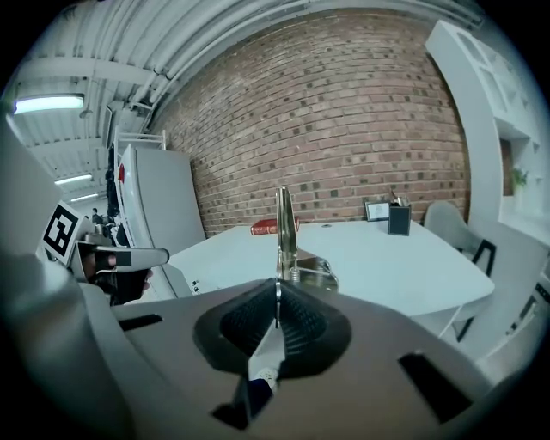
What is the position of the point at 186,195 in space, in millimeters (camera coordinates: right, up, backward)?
(-779, 200, -998)

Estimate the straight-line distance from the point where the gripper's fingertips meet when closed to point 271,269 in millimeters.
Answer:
303

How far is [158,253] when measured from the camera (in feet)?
0.51

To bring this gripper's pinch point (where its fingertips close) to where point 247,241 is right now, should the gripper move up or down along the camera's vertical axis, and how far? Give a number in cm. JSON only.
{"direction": "down", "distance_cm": 6.7}

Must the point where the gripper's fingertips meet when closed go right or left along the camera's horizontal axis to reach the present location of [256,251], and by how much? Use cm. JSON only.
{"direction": "left", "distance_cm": 7.4}

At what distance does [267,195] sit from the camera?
87.4 cm

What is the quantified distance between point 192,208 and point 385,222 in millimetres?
1410

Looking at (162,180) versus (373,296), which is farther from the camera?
(162,180)

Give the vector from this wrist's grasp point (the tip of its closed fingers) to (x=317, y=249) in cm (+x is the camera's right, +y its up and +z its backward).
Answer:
(16.1, -6.3, -35.1)

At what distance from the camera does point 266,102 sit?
2.300 ft

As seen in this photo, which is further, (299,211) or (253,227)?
(299,211)

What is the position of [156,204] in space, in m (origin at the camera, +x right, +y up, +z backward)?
(-0.869, 0.104, -0.748)

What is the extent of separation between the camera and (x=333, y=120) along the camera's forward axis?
593mm

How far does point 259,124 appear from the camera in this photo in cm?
76.2

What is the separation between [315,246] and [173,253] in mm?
1031

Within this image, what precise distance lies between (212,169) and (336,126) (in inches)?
38.61

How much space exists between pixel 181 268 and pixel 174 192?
29.09 inches

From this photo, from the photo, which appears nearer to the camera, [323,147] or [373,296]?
[373,296]

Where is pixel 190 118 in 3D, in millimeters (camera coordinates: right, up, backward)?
(-880, 1032, -991)

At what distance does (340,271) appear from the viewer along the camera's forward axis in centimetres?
31.8

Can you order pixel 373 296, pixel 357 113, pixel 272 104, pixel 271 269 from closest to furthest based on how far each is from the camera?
pixel 373 296 < pixel 271 269 < pixel 357 113 < pixel 272 104

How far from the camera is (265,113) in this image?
2.384ft

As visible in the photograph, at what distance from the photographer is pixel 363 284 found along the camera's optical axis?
24.9 centimetres

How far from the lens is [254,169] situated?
862mm

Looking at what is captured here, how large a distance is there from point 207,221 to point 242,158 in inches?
28.10

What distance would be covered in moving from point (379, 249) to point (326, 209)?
0.42 meters

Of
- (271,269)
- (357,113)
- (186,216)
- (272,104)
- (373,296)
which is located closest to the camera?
(373,296)
